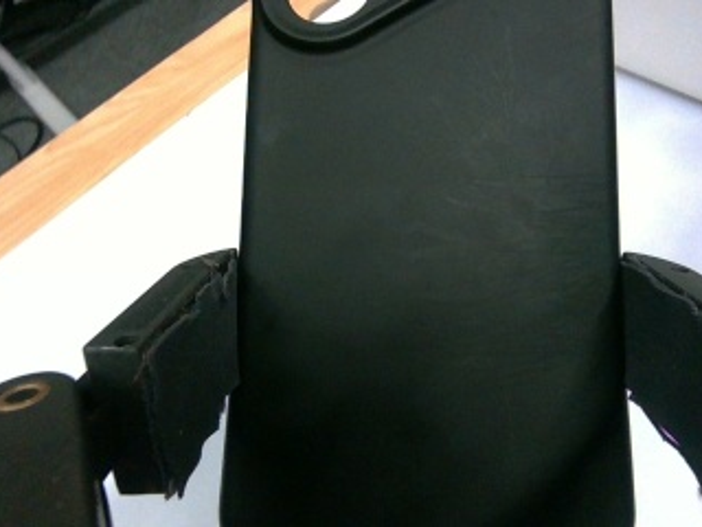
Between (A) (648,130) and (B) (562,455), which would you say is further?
(A) (648,130)

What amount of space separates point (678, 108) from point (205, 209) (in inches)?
10.86

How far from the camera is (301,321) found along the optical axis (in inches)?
3.29

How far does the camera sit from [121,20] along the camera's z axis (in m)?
1.59

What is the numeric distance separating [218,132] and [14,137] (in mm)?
1397

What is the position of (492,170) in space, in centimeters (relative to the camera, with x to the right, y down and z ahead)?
(2.5, -1.7, 8.4)

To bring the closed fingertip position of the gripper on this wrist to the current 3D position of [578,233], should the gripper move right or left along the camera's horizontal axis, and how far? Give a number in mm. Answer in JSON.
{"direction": "right", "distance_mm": 23}

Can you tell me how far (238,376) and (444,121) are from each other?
2.32 inches

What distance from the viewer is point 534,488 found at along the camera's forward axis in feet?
0.26

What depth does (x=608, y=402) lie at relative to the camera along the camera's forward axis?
80 millimetres

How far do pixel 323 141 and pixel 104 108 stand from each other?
0.36m

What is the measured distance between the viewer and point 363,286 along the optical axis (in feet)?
0.27

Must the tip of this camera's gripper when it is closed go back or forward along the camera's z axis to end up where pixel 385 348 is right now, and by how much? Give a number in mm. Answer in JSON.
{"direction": "back", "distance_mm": 31}

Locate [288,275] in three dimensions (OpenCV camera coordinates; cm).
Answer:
(-1.1, 0.2, 8.5)

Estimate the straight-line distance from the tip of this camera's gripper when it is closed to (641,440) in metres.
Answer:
0.14

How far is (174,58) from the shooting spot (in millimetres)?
395

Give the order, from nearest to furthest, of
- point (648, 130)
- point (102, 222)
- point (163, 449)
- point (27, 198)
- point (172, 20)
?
point (163, 449) → point (648, 130) → point (102, 222) → point (27, 198) → point (172, 20)

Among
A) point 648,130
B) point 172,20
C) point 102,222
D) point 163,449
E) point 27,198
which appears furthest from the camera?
point 172,20

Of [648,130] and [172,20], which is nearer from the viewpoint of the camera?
[648,130]

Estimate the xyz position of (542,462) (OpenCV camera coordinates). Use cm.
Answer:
(3.3, 3.4, 7.9)

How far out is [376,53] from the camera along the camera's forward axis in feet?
0.29

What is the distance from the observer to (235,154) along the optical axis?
0.983 feet

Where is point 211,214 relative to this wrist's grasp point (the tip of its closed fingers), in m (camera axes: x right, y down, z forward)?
(-0.097, -0.036, 0.167)

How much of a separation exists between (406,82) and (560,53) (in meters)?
0.03

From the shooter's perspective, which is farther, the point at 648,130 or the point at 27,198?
the point at 27,198

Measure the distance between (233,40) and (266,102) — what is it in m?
0.35

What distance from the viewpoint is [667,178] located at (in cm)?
23.6
